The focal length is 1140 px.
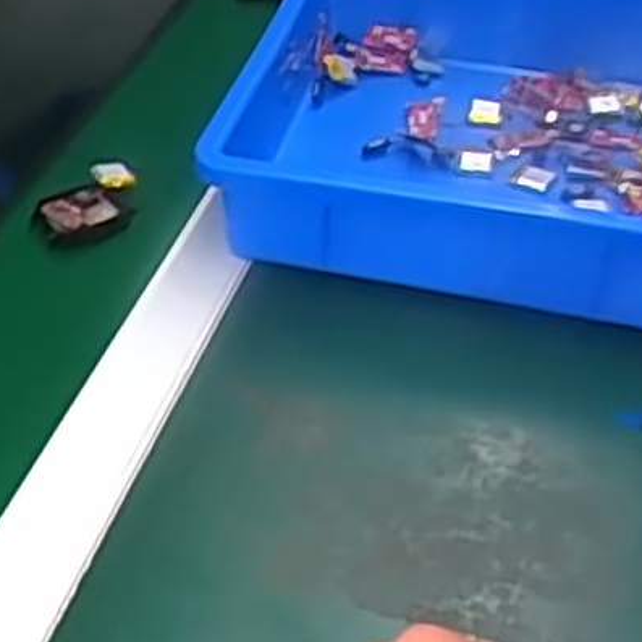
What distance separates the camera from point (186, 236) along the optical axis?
0.558 metres

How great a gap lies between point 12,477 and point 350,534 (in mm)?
146

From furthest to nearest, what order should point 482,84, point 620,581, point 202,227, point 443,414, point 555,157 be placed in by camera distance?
1. point 482,84
2. point 555,157
3. point 202,227
4. point 443,414
5. point 620,581

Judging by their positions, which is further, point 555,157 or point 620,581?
point 555,157

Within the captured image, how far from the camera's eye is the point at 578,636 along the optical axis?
0.412 metres

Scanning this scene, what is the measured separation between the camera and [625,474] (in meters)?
0.468

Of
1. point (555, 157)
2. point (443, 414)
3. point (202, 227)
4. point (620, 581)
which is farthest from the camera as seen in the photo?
point (555, 157)

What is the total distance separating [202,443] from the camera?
46.4 cm

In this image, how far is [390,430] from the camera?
0.481 m

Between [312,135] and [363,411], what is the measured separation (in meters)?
0.206

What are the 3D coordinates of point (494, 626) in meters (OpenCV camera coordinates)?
(0.060, 0.107, 0.413)

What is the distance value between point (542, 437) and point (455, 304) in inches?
3.45

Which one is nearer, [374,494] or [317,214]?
[374,494]

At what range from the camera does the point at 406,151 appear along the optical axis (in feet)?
2.061

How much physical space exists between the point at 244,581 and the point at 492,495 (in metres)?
0.105

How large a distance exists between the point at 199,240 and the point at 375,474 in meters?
0.160

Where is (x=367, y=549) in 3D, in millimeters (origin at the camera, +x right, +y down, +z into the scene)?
(17, 85, 435)

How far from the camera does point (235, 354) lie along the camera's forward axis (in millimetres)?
503

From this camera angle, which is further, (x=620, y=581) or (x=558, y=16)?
(x=558, y=16)

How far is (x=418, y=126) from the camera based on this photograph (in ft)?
2.115

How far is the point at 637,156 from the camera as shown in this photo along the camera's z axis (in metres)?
0.630

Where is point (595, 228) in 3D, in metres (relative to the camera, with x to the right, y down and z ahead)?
(0.114, -0.039, 0.486)

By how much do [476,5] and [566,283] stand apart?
0.242 meters
